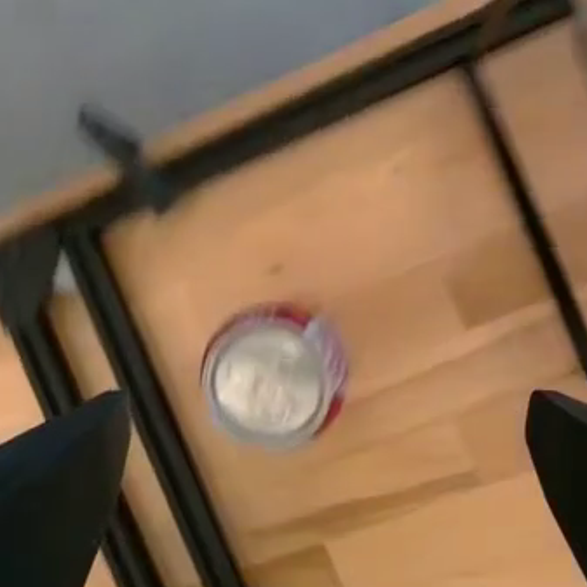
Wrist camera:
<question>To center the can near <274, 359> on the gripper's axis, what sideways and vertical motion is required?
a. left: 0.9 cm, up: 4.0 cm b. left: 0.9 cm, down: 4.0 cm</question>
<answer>b</answer>
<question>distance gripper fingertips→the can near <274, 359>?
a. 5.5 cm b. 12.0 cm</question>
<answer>b</answer>
